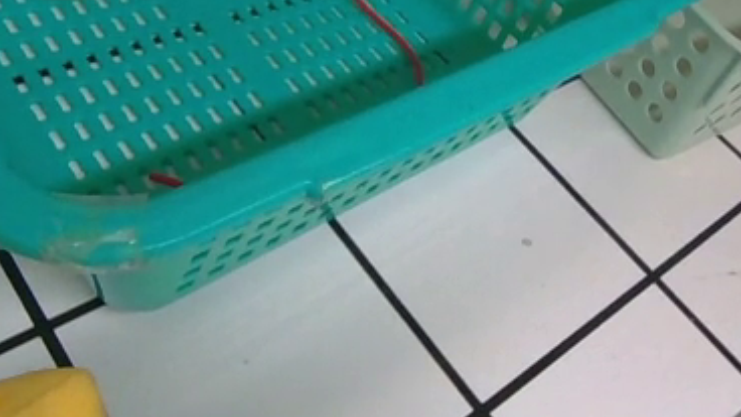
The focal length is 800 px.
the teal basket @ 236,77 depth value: 33 centimetres
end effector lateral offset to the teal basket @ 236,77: left: 11 centimetres
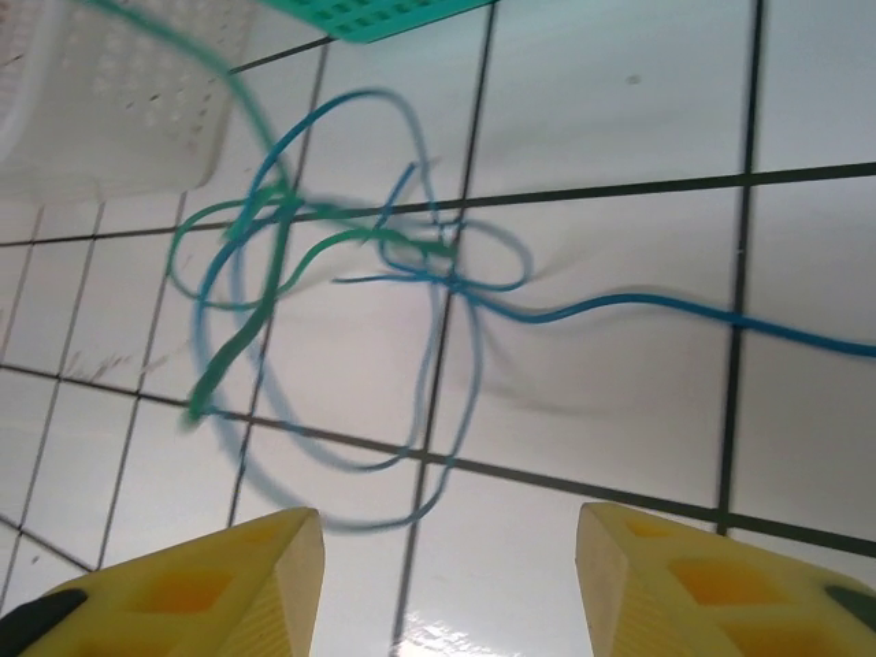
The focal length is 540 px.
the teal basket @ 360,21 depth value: 24 centimetres
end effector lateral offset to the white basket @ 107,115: left: 15 centimetres
